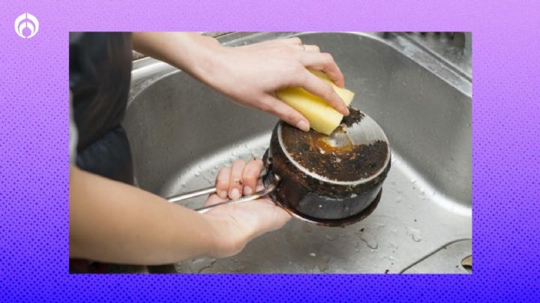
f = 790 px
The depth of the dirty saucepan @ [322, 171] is 97 centimetres.
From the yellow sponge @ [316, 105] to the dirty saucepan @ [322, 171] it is 9 centimetres.
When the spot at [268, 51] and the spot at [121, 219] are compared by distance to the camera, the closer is the spot at [121, 219].
